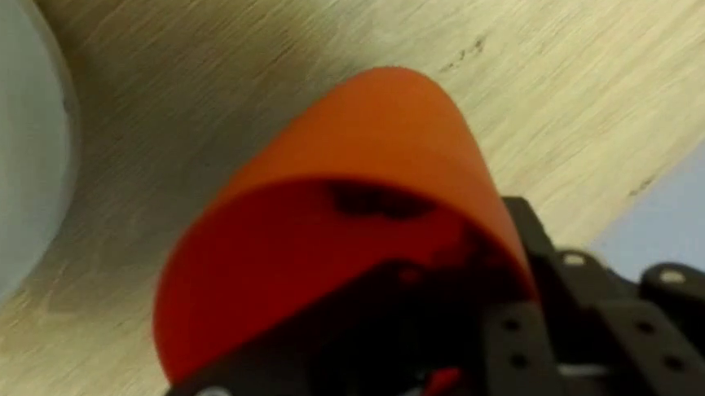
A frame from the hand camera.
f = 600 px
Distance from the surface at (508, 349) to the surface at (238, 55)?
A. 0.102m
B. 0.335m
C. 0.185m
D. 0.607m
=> C. 0.185m
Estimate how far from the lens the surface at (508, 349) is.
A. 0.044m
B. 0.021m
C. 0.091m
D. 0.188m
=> C. 0.091m
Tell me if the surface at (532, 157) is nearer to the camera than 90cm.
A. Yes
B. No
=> A. Yes
